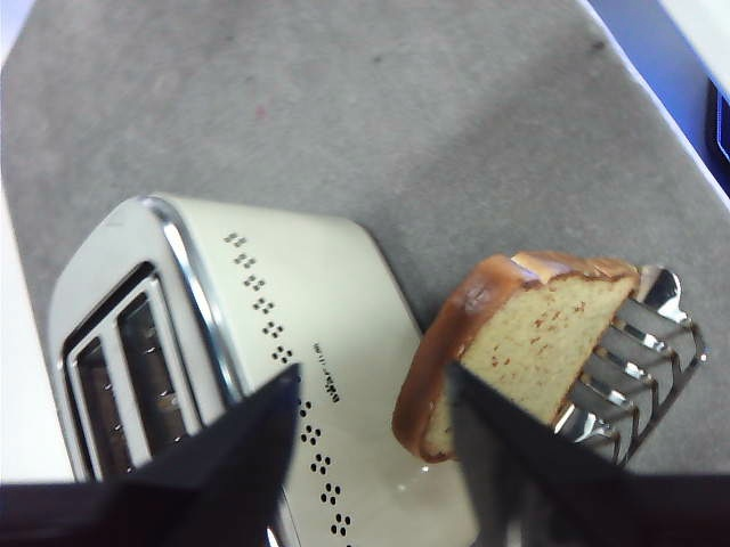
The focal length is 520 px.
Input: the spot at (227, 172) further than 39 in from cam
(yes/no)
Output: No
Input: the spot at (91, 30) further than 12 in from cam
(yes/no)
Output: Yes
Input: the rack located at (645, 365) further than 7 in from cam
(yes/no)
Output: Yes
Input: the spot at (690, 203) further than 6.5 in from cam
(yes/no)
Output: Yes
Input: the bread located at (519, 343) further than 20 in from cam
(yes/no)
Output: No
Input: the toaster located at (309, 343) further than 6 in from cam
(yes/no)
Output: Yes
